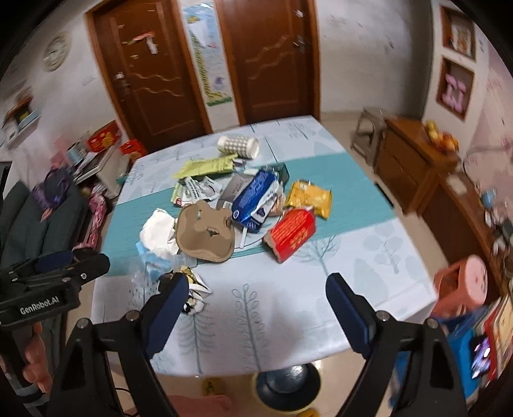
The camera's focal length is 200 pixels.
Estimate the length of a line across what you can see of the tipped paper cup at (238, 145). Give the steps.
Actual size: about 5.4 cm
Opposite edges: (236, 157), (240, 135)
Apparent size = sqrt((240 - 236)^2 + (157 - 135)^2) = 22 px
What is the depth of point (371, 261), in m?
0.27
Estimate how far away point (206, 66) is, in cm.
131.6
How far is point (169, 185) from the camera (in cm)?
46.2
